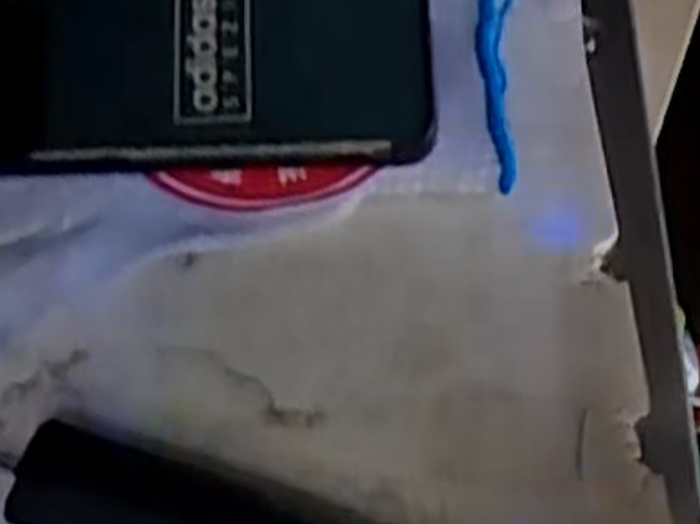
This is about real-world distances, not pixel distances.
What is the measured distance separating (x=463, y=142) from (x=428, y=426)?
86 mm

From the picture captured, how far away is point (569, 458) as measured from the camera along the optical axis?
1.174 feet

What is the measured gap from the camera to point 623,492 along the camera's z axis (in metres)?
0.348

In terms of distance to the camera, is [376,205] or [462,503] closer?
[462,503]

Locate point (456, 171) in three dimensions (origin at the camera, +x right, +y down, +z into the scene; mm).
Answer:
(31, -27, 390)

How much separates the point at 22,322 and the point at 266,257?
0.070 meters

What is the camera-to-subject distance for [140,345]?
1.214 feet

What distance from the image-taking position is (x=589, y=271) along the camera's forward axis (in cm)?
38.6

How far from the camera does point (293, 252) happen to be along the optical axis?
0.381m

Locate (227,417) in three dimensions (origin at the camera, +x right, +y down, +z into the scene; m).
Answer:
(-0.033, 0.042, 0.360)

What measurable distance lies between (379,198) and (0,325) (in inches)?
4.43

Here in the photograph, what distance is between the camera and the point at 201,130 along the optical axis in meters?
0.385

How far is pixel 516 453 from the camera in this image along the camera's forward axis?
35.7 centimetres

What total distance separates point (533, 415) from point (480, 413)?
15mm

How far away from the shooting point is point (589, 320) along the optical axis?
1.237 feet

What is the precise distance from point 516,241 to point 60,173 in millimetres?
134

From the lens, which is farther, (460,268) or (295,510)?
(460,268)

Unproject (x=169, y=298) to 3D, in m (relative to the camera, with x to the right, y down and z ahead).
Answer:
(-0.050, 0.010, 0.375)

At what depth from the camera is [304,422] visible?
0.361 metres

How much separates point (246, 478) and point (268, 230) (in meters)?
0.075

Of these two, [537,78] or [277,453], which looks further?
[537,78]
